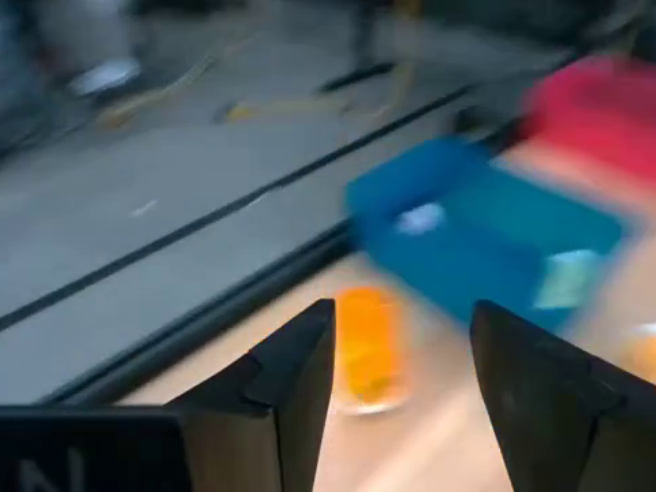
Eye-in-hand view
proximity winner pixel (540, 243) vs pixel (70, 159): Pixel (540, 243).
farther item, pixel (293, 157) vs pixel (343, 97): Pixel (343, 97).
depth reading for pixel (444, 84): 3.01 metres.
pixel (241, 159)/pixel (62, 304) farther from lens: Pixel (241, 159).
